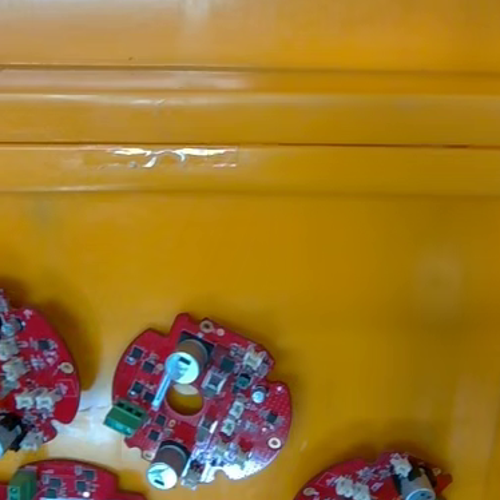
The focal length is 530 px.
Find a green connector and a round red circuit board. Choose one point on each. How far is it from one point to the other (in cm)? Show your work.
Green connector: at (126, 419), depth ≈ 25.7 cm
Round red circuit board: at (234, 416), depth ≈ 25.6 cm
Difference across the image ≈ 5.3 cm
Depth difference = 25.7 - 25.6 = 0.1 cm
Straight-line distance = √(difference across the image² + depth difference²) = √(5.3² + 0.1²) = 5.3 cm
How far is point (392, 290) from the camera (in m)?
0.25
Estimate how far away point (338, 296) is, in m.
0.25
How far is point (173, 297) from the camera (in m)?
0.25
